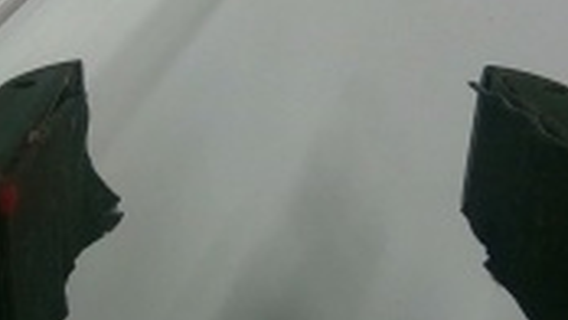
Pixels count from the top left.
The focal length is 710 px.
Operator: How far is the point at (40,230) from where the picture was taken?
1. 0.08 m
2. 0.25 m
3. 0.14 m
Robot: 1
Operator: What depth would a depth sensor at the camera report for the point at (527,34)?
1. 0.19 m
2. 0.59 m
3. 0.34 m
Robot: 1
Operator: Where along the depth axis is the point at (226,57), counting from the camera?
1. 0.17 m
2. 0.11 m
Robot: 1
